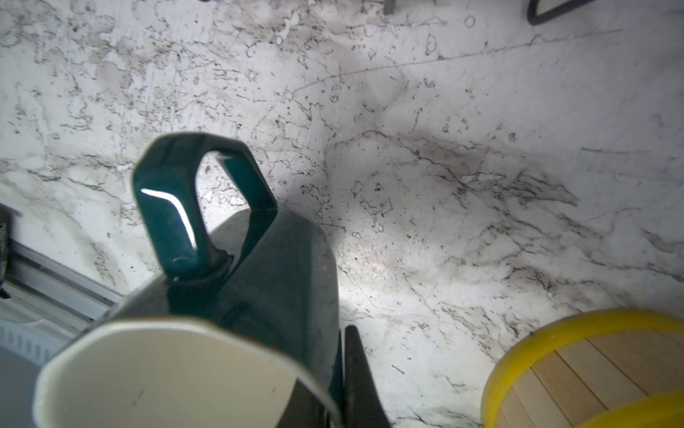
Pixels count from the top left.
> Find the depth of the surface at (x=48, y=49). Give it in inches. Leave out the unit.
6.9
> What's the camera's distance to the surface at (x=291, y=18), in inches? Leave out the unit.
5.8
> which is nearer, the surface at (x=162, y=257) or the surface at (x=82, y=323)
surface at (x=162, y=257)
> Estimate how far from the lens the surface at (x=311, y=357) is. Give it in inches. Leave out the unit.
2.5
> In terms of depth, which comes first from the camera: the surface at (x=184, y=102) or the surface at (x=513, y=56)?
surface at (x=513, y=56)
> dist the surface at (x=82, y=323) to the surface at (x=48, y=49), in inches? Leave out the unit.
8.9
